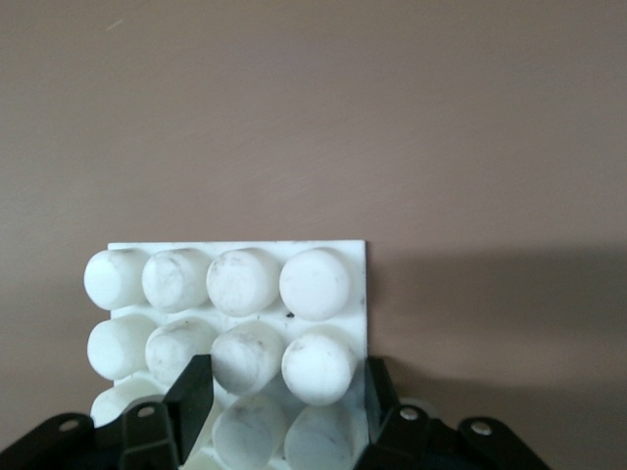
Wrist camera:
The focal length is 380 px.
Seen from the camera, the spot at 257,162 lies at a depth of 173 millimeters.
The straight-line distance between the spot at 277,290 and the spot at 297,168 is 54 millimeters.
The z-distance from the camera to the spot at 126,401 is 161 millimeters.
